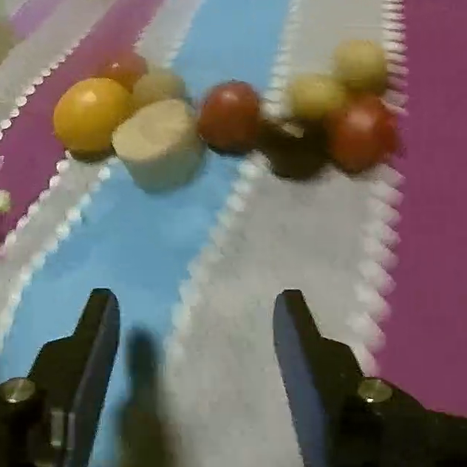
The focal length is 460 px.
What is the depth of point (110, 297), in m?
0.11
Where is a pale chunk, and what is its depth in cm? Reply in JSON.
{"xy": [158, 151], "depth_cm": 16.6}
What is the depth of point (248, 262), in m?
0.14
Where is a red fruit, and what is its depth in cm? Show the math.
Location: (230, 117)
Edge pixels: (230, 81), (230, 154)
Apparent span = 154 - 81 = 73 px
Physical span ≈ 2.9 cm
Depth = focal length · physical span / apparent span = 460 · 2.9 / 73 = 18.3 cm
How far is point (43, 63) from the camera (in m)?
0.27
